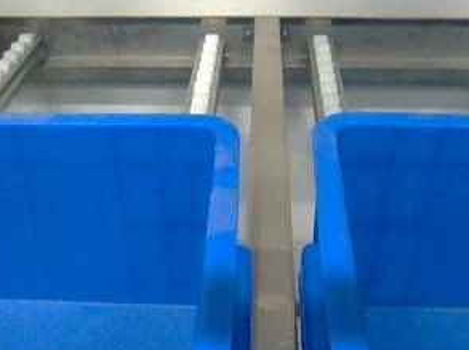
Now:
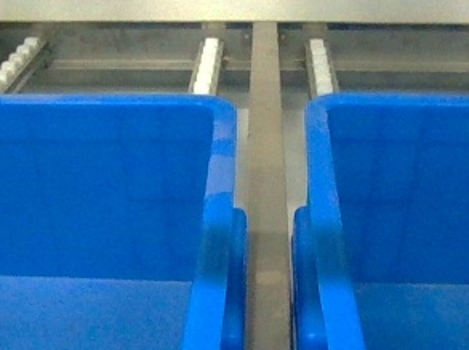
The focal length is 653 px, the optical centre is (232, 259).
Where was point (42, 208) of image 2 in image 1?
[34, 231]
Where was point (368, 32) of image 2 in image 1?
[373, 28]
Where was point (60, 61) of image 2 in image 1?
[55, 58]
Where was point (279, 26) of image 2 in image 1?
[281, 21]
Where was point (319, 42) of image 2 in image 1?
[323, 38]
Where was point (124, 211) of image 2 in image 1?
[120, 235]
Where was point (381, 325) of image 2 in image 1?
out of view
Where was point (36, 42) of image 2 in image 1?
[30, 38]
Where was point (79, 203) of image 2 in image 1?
[73, 227]
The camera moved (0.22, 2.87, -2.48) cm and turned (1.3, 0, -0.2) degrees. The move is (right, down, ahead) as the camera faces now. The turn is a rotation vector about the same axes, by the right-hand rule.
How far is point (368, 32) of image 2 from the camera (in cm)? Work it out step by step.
In image 1: (373, 28)
Lens distortion: small
With the camera's turn undone = (373, 28) rotated by (-1.3, 0, 0.2) degrees = (373, 45)
Shift in y = 45 − 32 = 13 px
Pixels from centre = 45 − 259 = -214 px
Depth = (focal length × move down − pixels from centre × move ahead) ÷ shift = (653 × 2.87 − (-214) × (-2.48)) ÷ 13 = (1874.11 − 530.72) ÷ 13 = 1343.39 ÷ 13 = 103.3 cm
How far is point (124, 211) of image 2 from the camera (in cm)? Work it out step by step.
In image 1: (120, 235)
Lens distortion: small
With the camera's turn undone = (120, 235) rotated by (-1.3, 0, 0.2) degrees = (120, 249)
Shift in y = 249 − 211 = 38 px
Pixels from centre = 249 − 259 = -10 px
Depth = (focal length × move down − pixels from centre × move ahead) ÷ shift = (653 × 2.87 − (-10) × (-2.48)) ÷ 38 = (1874.11 − 24.8) ÷ 38 = 1849.31 ÷ 38 = 48.7 cm
